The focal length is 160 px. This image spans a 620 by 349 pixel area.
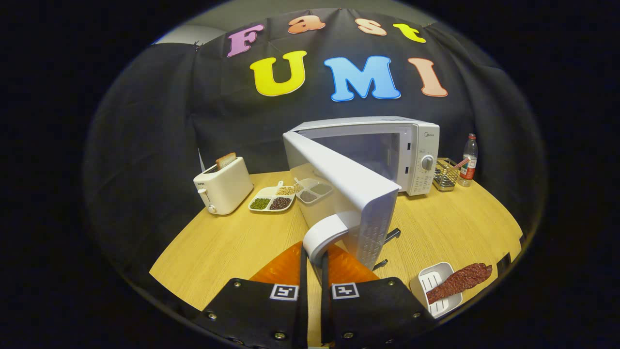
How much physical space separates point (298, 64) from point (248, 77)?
27.7 centimetres

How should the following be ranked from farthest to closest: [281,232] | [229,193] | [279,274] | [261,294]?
[229,193] → [281,232] → [279,274] → [261,294]

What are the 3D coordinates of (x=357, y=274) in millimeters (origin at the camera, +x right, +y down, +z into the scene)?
(28, 69, 83)

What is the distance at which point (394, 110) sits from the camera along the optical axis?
0.619m

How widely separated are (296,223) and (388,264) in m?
0.261

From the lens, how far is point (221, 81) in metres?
0.613

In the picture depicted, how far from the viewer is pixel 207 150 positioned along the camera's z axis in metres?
0.789

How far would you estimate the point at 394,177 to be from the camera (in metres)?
0.414

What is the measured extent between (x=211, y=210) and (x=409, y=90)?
3.349ft

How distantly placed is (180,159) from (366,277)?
3.197 feet

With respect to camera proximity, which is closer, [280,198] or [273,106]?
[280,198]

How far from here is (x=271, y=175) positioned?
785mm

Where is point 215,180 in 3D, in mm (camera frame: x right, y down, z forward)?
(-305, -3, 420)

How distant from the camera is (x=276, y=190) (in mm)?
598

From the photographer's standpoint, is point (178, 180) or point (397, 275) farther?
point (178, 180)

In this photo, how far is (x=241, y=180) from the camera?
564 millimetres

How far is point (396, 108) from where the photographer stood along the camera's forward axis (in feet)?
2.005
